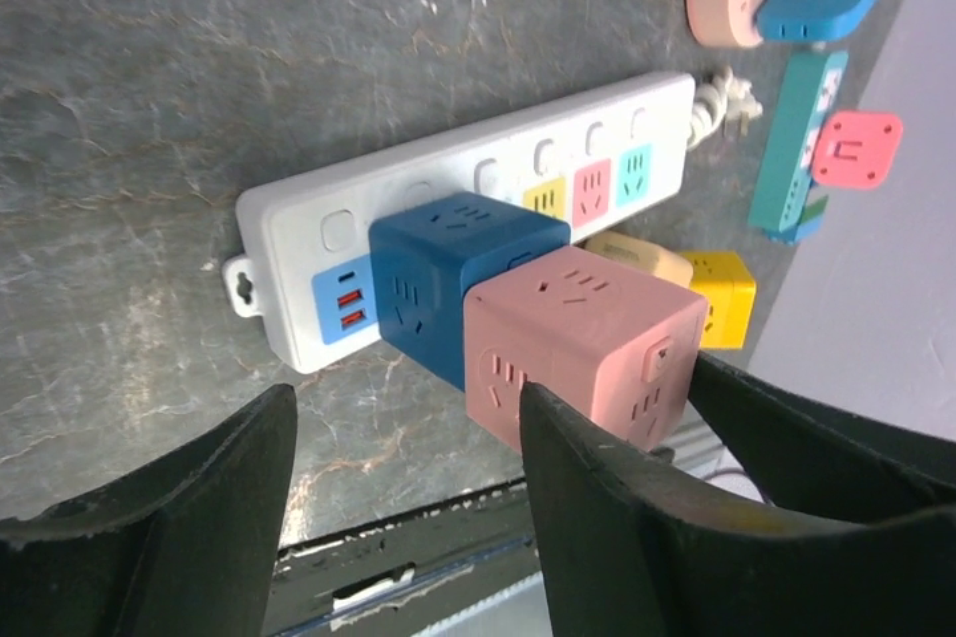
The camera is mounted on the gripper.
[request] If a grayscale depth render shows close things white and distant things black, which would be whiter, the white power strip or the yellow cube @ (721, 284)?
[reply] The white power strip
[request] If the image were rotated by 180 degrees, would the yellow cube @ (721, 284) lie to the right or left of the white power strip?
[reply] Left
[request] Looking at a see-through print of this image from behind, is the yellow cube @ (721, 284) to the left or right of the blue cube socket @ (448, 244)?
[reply] Left
[request] To place a caption next to the white power strip outside the gap between the white power strip and the gripper, should it sit to the right or left of the white power strip?
[reply] Right
